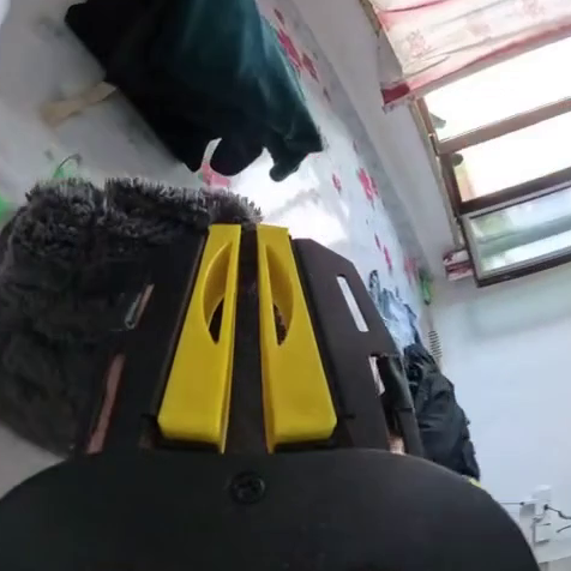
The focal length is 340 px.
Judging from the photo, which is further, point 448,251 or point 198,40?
point 448,251

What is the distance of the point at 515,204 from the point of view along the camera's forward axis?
99.30 inches

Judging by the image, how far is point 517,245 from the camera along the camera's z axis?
8.343 ft

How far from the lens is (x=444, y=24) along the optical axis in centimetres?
135.6

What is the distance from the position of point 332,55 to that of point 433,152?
3.184ft

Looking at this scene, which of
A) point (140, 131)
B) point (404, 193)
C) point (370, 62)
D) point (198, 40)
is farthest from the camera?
point (404, 193)

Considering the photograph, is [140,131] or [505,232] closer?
[140,131]

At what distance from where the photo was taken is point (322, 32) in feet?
5.18

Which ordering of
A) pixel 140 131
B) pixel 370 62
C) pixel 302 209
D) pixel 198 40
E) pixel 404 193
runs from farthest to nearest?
1. pixel 404 193
2. pixel 370 62
3. pixel 302 209
4. pixel 140 131
5. pixel 198 40

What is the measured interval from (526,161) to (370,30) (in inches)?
68.37

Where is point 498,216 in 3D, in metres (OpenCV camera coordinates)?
(1.915, -0.538, 2.647)

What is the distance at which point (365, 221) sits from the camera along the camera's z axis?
1688 mm

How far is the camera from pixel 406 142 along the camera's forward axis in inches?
81.18

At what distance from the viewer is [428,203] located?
243.9 cm

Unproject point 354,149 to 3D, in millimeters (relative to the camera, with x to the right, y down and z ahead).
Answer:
(428, -802, 1888)

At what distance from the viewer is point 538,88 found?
172.7cm

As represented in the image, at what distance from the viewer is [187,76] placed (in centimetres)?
39.8

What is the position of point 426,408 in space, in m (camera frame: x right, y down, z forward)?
(0.581, 0.521, 1.311)

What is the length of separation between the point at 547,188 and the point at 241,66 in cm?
301.7

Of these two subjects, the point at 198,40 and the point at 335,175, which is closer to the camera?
the point at 198,40

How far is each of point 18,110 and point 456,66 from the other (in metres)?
2.07

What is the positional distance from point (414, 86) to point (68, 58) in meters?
1.88

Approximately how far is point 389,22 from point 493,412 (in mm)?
2761
